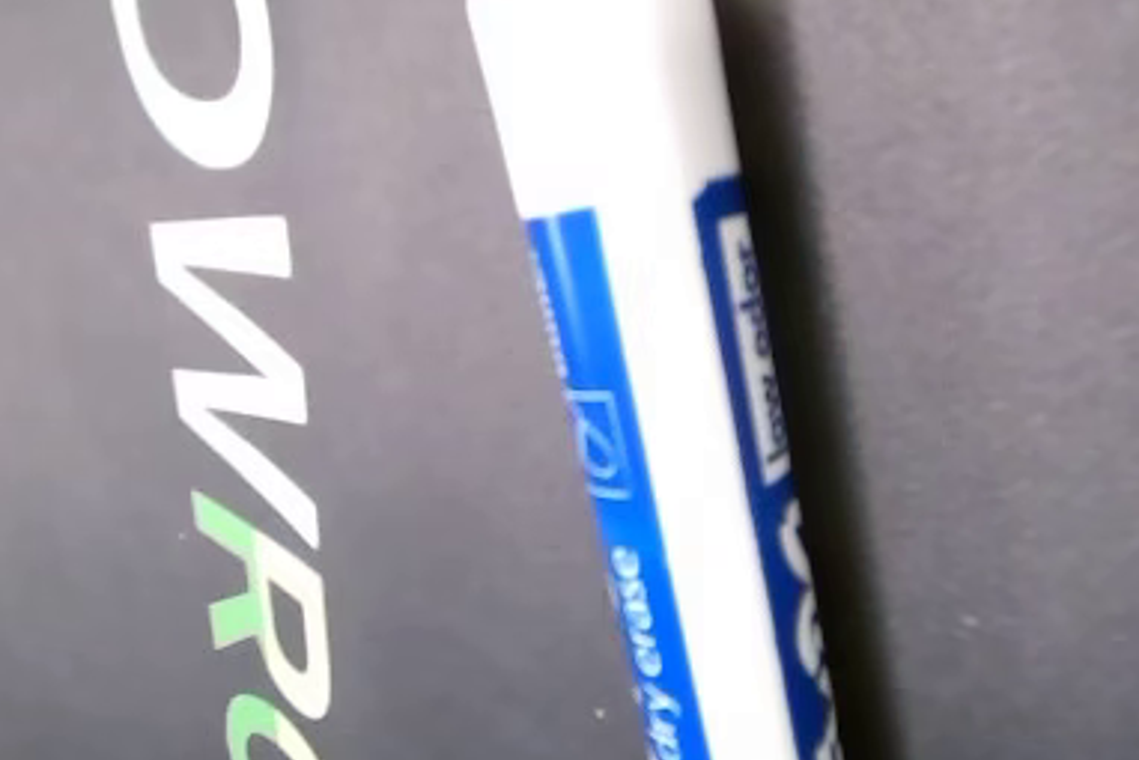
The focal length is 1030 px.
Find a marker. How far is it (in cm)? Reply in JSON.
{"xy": [600, 52], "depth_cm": 7.6}
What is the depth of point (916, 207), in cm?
7.9
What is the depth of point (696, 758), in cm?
8.9
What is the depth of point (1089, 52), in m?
0.068
